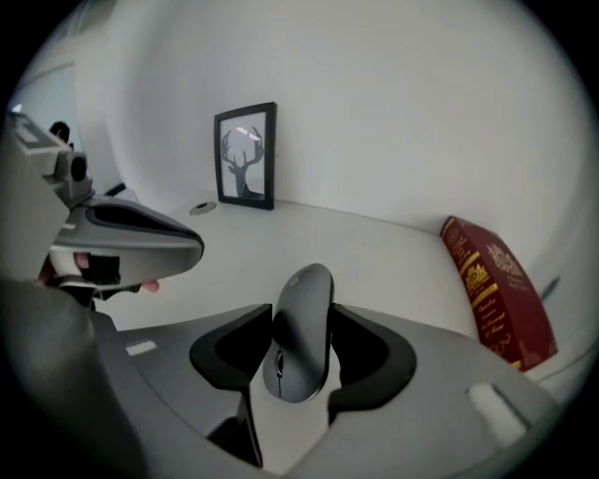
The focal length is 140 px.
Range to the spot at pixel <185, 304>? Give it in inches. roughly 5.0 inches
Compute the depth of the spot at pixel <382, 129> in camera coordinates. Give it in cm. roughly 17.3 centimetres
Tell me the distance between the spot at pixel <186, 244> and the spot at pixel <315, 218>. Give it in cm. roughly 21.3 centimetres
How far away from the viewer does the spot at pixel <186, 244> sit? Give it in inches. roughly 3.4 inches
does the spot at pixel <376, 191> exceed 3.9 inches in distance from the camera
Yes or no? yes
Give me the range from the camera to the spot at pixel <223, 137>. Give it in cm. roughly 24.6 centimetres
